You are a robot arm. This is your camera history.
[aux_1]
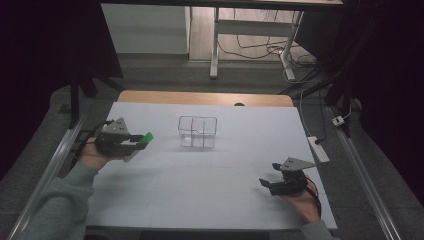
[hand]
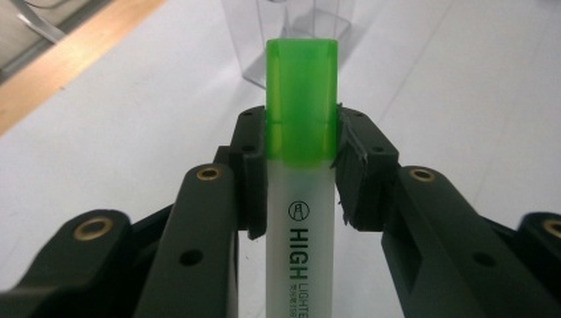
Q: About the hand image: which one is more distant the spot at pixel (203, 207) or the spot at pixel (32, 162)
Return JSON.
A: {"answer": "spot at pixel (32, 162)"}
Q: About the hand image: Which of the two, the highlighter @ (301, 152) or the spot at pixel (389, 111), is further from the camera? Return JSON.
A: {"answer": "spot at pixel (389, 111)"}
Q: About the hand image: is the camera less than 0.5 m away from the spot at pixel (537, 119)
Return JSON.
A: {"answer": true}
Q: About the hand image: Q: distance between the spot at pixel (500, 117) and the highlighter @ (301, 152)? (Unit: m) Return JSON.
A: {"answer_m": 0.238}
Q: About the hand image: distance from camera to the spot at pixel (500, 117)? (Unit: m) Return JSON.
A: {"answer_m": 0.248}
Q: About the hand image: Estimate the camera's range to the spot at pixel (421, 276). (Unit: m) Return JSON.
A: {"answer_m": 0.065}
